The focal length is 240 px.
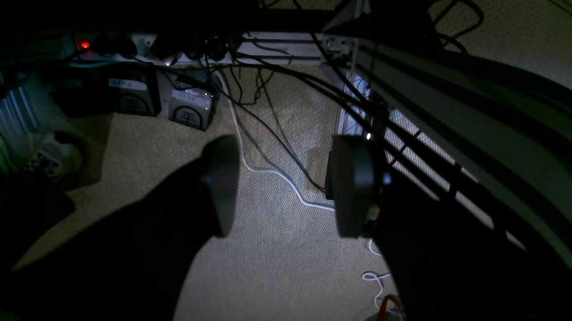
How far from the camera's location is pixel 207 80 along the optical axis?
21.45 inches

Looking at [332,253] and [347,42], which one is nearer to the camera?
[347,42]

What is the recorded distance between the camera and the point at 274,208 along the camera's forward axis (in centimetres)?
70.8

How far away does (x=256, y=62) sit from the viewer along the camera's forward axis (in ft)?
1.57

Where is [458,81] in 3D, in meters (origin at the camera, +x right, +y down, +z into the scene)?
(0.127, -0.062, 0.183)

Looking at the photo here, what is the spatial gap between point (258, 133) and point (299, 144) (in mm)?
109

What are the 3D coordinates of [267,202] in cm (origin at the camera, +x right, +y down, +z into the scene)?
(-6.7, 11.3, 69.9)

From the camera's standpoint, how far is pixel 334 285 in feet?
2.82

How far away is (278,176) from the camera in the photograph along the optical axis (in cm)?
65.9

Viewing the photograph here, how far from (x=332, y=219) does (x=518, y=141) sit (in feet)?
2.01

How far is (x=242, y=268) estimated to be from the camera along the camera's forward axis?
83.6 cm

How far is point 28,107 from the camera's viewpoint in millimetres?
568

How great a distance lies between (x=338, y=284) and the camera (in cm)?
85.5

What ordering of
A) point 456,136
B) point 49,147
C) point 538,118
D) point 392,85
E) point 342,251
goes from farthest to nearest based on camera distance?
point 342,251 → point 49,147 → point 392,85 → point 456,136 → point 538,118

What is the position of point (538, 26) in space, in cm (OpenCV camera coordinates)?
(56.7, -31.4, 54.1)

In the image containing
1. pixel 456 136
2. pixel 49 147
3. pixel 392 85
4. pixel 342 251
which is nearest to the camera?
pixel 456 136

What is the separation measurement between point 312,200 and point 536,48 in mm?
665

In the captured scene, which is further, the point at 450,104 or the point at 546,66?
the point at 546,66

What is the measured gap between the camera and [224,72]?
560 mm

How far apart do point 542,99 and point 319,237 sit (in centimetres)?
68.5

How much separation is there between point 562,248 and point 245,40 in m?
0.47

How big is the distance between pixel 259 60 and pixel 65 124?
0.53m

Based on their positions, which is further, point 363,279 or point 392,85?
point 363,279
